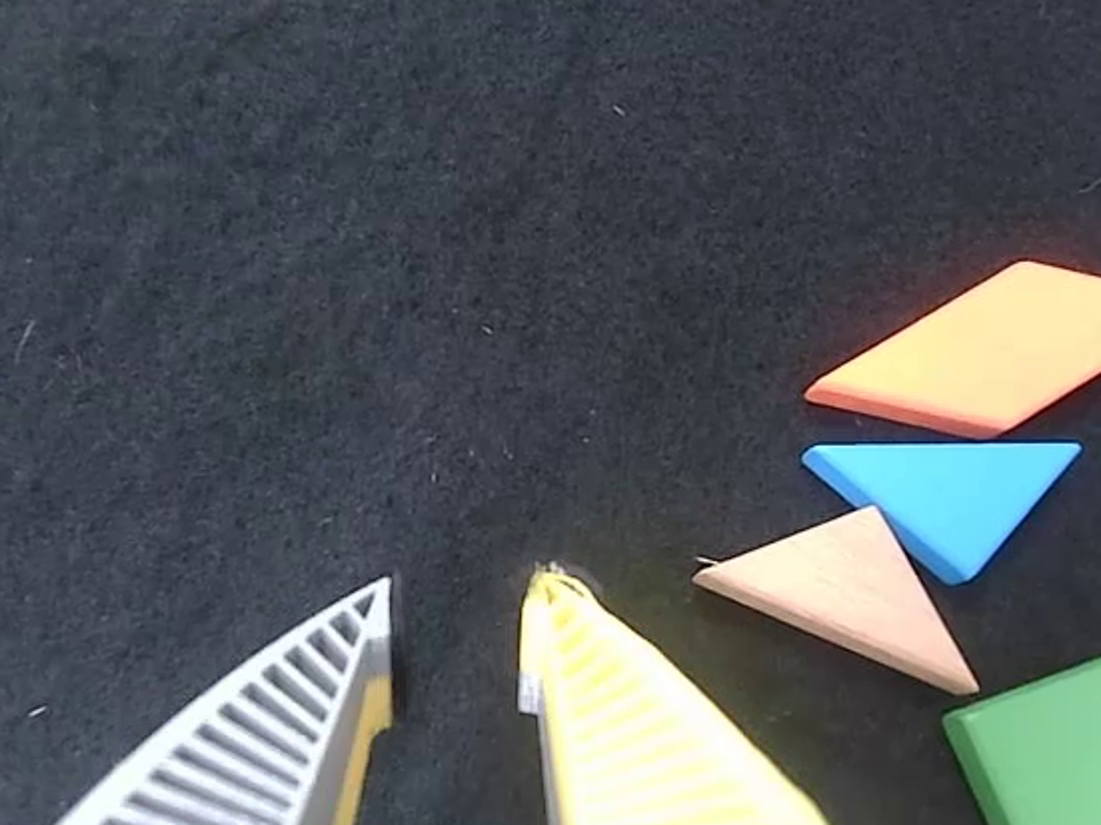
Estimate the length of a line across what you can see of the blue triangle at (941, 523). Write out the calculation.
True span ≈ 2.3 cm
Opposite edges: (941, 443), (942, 579)
Span in the image = √((942 − 941)² + (579 − 443)²) = 136 px
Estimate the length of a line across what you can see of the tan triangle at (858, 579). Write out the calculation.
True span ≈ 2.2 cm
Opposite edges: (833, 640), (883, 521)
Span in the image = √((883 − 833)² + (640 − 521)²) = 129 px
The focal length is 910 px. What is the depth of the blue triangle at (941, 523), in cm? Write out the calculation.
Distance from the camera = focal length × true span ÷ span in the image = 910 × 2.3 ÷ 136 = 15.4 cm
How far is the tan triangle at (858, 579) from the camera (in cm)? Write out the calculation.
Distance from the camera = focal length × true span ÷ span in the image = 910 × 2.2 ÷ 129 = 15.5 cm
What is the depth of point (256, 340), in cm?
17.3
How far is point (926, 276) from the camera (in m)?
0.173
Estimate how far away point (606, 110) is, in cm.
18.6
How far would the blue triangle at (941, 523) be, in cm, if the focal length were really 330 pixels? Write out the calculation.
Distance from the camera = focal length × true span ÷ span in the image = 330 × 2.3 ÷ 136 = 5.6 cm
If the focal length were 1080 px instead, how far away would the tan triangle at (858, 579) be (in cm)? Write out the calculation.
Distance from the camera = focal length × true span ÷ span in the image = 1080 × 2.2 ÷ 129 = 18.4 cm
